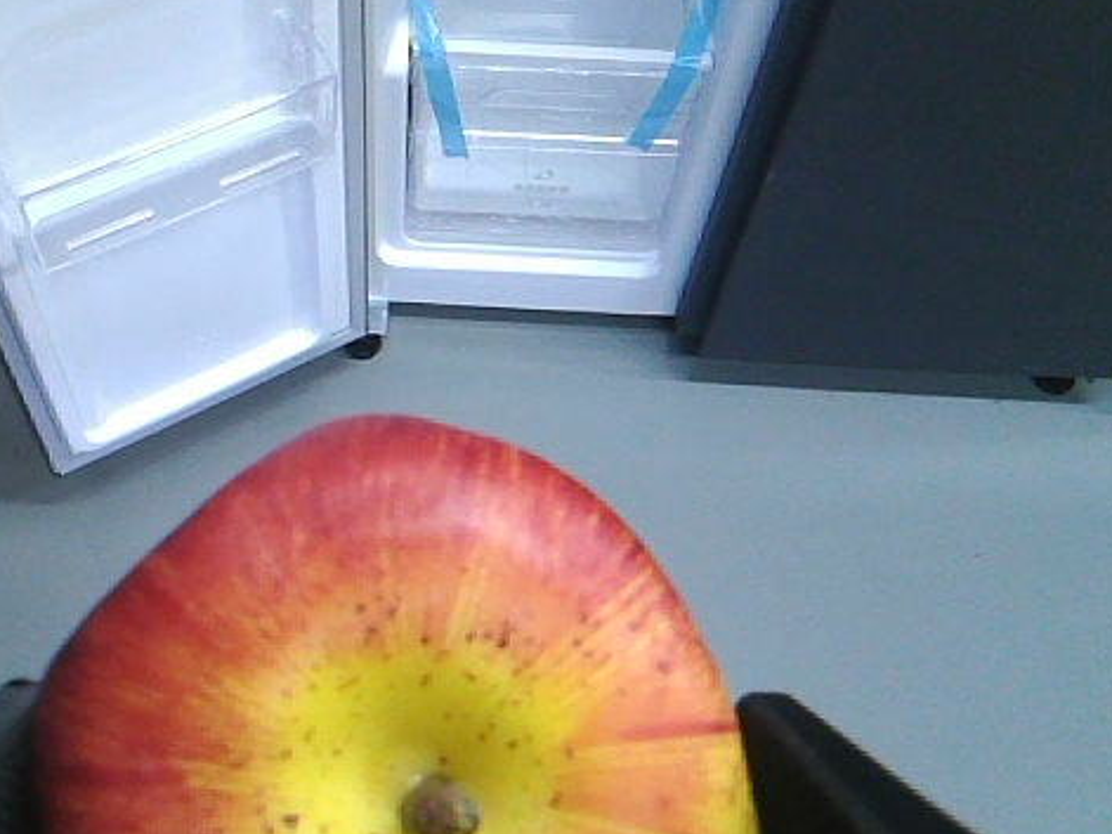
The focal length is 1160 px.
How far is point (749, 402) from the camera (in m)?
1.36
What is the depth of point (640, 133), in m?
1.22
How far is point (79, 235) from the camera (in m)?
0.96
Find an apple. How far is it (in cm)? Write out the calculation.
Pixel: (395, 783)
Edge pixels: (36, 750), (742, 750)
Size in the image = 742 - 36 = 706 px
True size ~ 6.6 cm
Distance from the camera = focal length * true size / size in the image = 1160 * 6.6 / 706 = 10.8 cm
